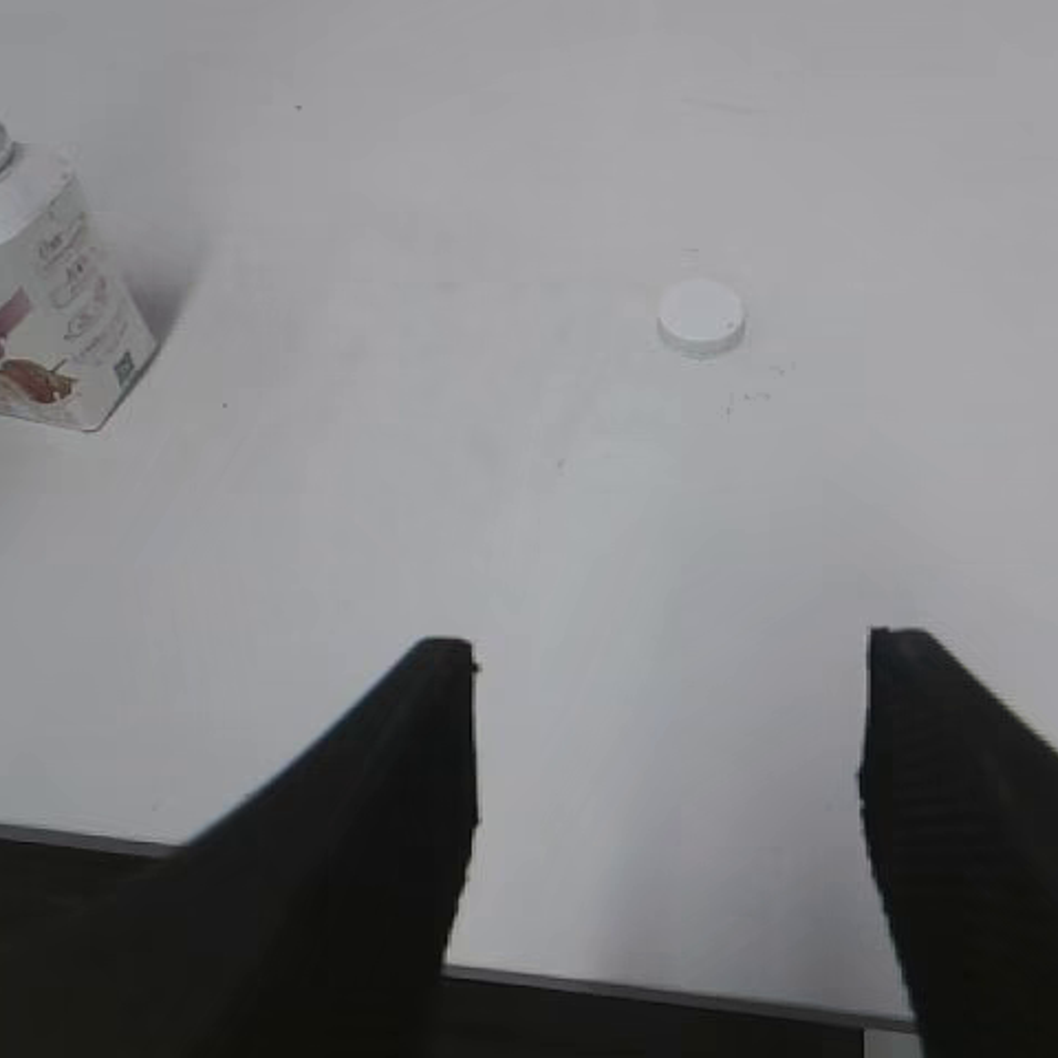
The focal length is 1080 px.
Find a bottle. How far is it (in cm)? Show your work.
Position in the image: (67, 342)
Edge pixels: (66, 159), (66, 426)
Apparent span = 426 - 159 = 267 px
True span: about 10.4 cm
Distance from the camera = focal length * true span / apparent span = 1080 * 10.4 / 267 = 42.1 cm
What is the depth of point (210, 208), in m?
0.523
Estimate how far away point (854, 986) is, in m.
0.321
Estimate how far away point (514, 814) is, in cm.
34.8
